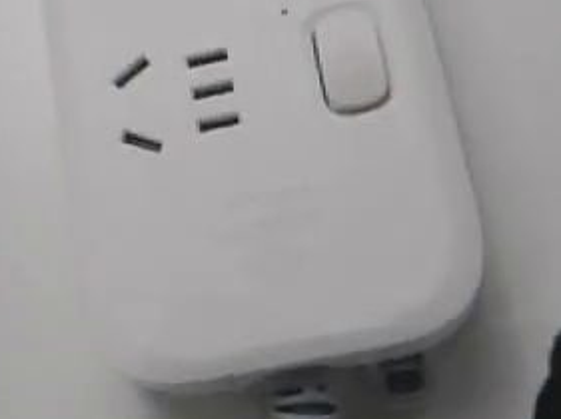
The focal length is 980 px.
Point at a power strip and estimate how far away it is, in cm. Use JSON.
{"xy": [276, 208], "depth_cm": 16.5}
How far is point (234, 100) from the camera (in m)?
0.171
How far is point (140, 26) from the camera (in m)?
0.177
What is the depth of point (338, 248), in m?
0.162
